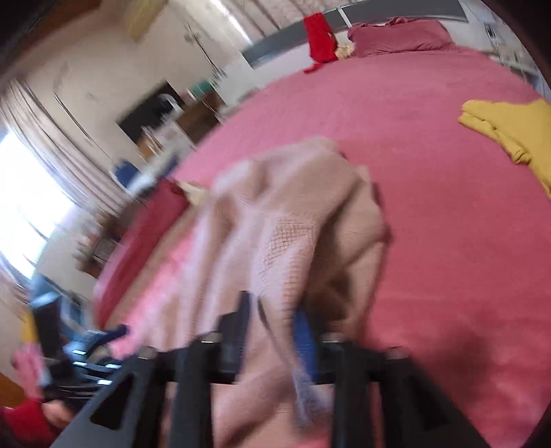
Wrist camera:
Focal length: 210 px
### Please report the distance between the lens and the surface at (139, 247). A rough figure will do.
Roughly 0.44 meters from the viewpoint.

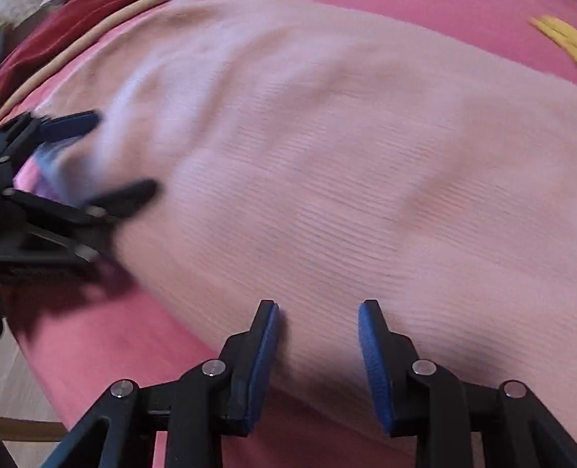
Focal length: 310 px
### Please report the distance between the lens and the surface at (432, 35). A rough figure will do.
Roughly 0.18 meters from the viewpoint.

